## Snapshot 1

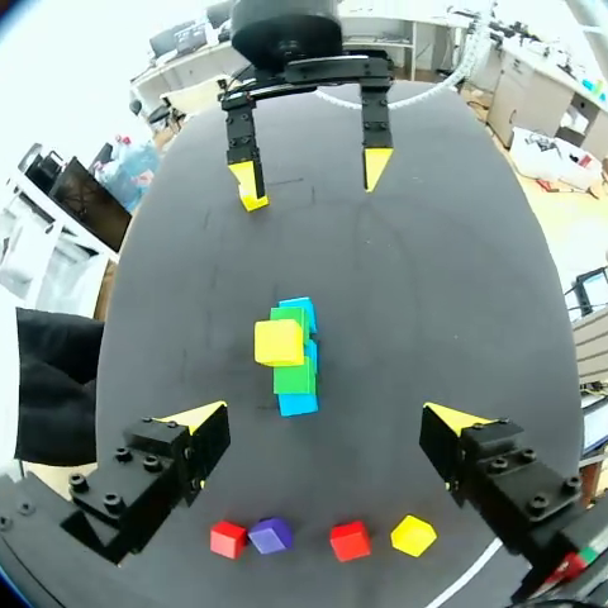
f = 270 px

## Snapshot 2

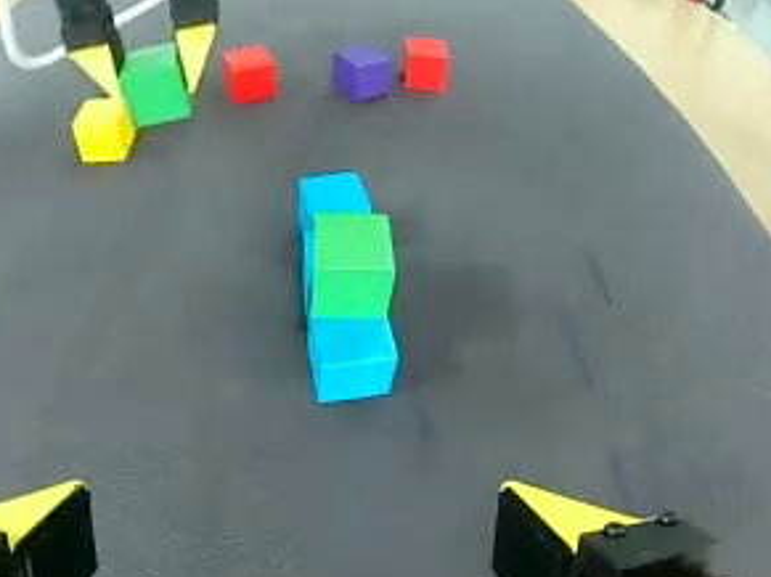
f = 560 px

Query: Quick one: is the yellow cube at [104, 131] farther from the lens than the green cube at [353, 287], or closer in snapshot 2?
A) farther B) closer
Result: A
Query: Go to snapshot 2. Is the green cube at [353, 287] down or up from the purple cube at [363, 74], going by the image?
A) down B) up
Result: A
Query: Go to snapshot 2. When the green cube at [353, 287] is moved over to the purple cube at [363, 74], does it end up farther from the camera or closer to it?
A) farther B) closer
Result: A
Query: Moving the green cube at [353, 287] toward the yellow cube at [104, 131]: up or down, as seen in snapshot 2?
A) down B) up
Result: B
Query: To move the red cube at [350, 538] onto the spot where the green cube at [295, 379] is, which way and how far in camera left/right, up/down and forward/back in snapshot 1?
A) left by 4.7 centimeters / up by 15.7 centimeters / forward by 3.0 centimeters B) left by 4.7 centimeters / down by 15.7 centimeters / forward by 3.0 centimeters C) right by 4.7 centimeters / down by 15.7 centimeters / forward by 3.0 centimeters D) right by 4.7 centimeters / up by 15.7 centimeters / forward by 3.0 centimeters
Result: A
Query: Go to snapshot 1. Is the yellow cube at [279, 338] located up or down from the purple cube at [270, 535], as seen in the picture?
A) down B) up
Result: B
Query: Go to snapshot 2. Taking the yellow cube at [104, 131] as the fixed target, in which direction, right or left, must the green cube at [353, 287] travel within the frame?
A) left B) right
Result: A
